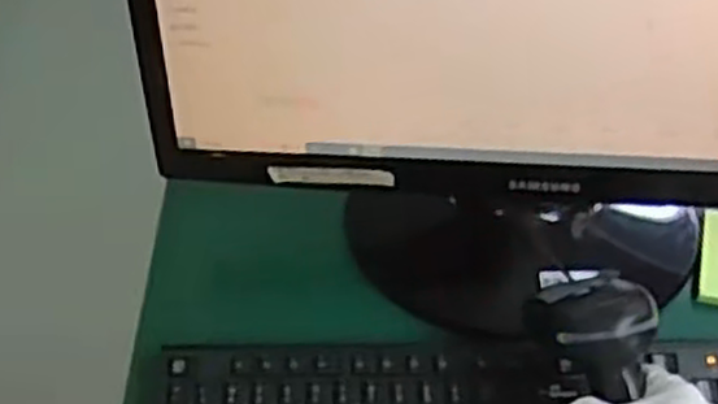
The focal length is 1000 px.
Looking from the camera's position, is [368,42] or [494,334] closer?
[368,42]

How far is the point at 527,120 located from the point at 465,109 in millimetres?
37

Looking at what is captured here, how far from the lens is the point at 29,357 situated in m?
1.553

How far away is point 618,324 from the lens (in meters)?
0.551

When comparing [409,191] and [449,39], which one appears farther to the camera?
[409,191]

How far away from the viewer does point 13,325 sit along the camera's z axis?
1.566m

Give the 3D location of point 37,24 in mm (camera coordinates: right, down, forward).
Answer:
(-544, -300, 1687)

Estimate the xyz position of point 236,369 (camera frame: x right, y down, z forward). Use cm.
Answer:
(-7.9, 10.8, 64.1)

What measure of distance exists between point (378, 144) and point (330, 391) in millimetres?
162

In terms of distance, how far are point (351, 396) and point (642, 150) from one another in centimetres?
23.4

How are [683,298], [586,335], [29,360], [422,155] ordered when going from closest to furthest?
[586,335] < [422,155] < [683,298] < [29,360]

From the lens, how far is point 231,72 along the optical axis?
577mm

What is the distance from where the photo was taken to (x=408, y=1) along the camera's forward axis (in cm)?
55.7

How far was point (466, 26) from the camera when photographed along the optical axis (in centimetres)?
56.8

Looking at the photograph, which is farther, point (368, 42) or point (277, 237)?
point (277, 237)

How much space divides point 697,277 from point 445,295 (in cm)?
17.0

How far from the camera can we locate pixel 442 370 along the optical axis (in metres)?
0.640

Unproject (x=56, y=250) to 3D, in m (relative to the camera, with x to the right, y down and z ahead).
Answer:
(-0.507, 0.081, 1.664)

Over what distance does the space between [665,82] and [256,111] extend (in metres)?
0.236

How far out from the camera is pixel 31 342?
5.130 ft

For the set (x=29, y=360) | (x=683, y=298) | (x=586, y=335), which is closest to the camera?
(x=586, y=335)

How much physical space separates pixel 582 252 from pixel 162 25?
1.048ft

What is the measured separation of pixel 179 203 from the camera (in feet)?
2.377
